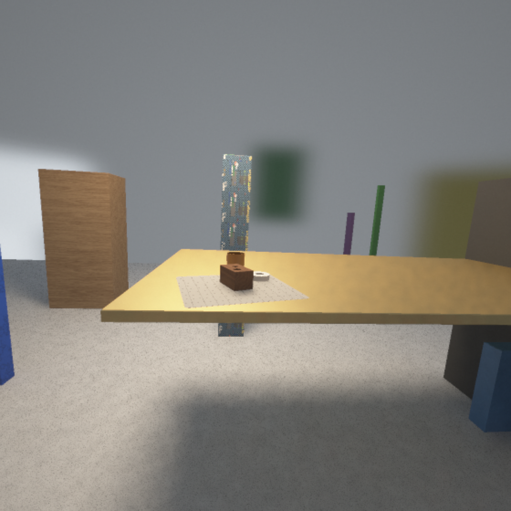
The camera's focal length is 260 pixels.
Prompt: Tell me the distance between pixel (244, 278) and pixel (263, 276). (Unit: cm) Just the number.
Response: 12.9

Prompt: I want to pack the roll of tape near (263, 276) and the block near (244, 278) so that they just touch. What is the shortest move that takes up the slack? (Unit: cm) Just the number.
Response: 4.9

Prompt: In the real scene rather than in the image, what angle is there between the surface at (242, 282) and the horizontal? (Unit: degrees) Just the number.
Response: 90

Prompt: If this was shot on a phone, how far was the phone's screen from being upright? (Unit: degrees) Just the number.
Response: 9

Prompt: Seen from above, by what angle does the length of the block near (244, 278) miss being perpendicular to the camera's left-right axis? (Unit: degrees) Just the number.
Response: 31

